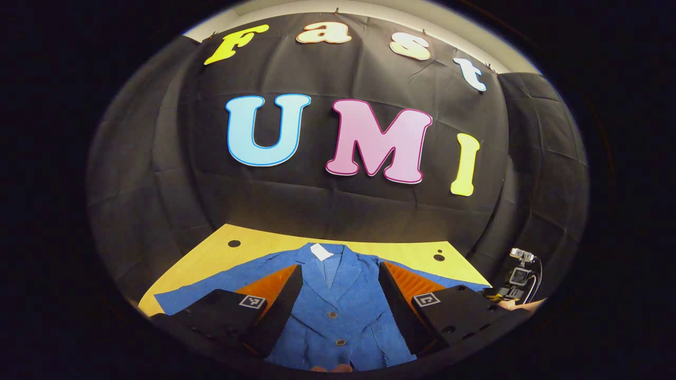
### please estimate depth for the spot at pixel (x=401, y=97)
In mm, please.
Estimated at 492 millimeters.

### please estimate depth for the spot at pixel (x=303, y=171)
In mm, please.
Estimated at 602 millimeters.

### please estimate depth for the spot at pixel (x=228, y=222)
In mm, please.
Estimated at 624 millimeters.

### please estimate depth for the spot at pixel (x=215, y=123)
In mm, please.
Estimated at 470 millimeters.

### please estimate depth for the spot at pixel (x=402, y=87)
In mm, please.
Estimated at 479 millimeters.

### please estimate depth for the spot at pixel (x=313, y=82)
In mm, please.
Estimated at 488 millimeters.

